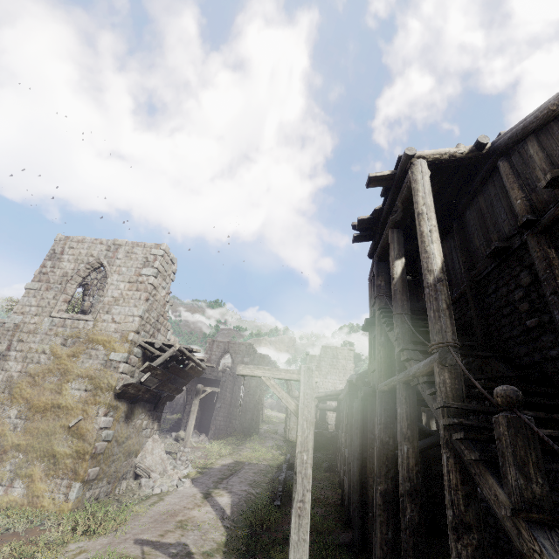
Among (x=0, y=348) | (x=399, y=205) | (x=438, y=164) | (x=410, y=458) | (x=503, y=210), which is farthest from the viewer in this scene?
(x=0, y=348)

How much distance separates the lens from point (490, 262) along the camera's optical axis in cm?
729

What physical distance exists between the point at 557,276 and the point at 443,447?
12.5ft

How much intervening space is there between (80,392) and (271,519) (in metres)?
8.91

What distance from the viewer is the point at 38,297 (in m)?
13.4

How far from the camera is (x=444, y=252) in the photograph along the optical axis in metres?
10.2

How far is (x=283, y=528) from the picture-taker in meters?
10.3

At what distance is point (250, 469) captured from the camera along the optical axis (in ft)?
59.1

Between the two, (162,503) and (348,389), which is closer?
(162,503)

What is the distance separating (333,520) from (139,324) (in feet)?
39.0

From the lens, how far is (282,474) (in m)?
14.4

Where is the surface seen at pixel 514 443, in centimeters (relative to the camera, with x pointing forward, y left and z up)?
(305, -256, -179)

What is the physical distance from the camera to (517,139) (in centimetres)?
653

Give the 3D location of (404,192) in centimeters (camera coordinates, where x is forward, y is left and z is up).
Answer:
(789, -354, 245)

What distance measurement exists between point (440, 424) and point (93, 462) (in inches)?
482

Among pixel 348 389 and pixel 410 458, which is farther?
pixel 348 389

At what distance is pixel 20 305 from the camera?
1317 centimetres

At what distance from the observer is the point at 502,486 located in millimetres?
3170

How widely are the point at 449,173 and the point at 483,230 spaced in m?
1.88

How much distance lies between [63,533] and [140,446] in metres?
6.03

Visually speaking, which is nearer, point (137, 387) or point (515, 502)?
point (515, 502)

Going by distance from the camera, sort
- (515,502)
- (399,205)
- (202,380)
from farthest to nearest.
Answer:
(202,380)
(399,205)
(515,502)

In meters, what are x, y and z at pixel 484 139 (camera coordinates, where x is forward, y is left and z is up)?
(7.29, -5.34, 3.65)
